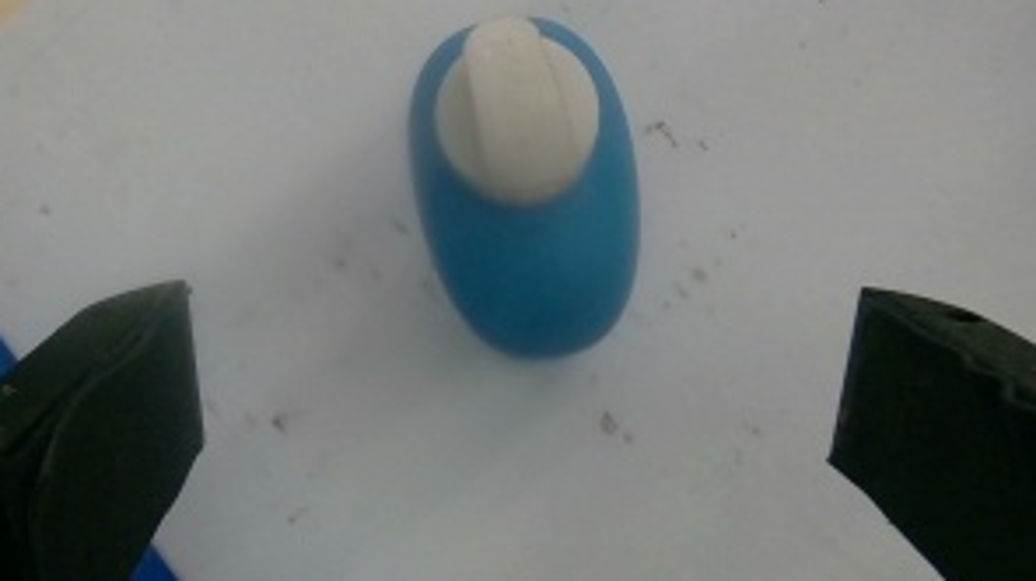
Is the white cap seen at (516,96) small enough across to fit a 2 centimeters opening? No.
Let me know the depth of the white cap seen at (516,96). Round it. 14 centimeters.
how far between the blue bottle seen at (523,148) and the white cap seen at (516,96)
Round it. 1 centimeter.
